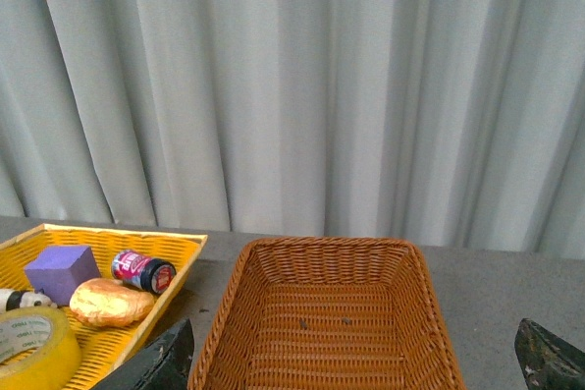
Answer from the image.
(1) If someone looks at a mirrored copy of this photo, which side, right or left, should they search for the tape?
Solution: right
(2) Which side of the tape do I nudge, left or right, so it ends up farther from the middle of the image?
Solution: right
